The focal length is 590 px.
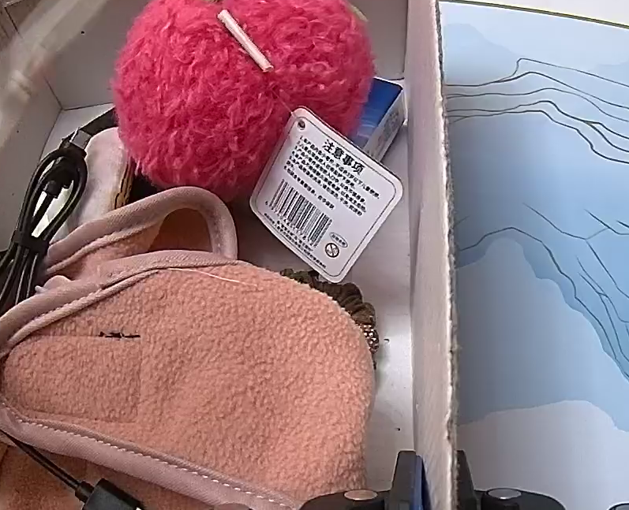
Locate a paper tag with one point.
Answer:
(327, 194)

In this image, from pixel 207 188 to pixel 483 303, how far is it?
0.347 ft

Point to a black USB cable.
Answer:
(31, 241)

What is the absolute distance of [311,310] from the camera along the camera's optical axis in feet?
0.565

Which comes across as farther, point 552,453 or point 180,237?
point 180,237

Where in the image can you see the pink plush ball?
[241,76]

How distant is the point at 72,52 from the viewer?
259 millimetres

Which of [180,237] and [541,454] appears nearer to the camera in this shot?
[541,454]

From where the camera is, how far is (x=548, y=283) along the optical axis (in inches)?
8.07

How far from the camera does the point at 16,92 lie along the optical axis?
0.836 ft

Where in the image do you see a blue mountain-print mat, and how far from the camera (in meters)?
(601, 241), 0.210 meters

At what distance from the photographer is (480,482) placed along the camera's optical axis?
0.571ft

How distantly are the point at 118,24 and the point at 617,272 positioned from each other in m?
0.241

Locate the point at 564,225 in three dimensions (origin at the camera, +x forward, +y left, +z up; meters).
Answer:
(0.216, -0.097, 0.013)

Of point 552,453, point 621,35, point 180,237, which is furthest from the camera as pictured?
point 621,35

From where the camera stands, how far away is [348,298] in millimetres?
211

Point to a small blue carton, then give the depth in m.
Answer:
(387, 111), 0.232 m

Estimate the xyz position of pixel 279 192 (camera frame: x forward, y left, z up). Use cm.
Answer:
(19.9, 1.2, 2.1)

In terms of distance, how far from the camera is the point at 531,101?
9.93 inches

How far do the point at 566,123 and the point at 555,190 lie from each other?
0.040 metres

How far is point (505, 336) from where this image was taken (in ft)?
0.647

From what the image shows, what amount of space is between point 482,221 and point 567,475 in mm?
102
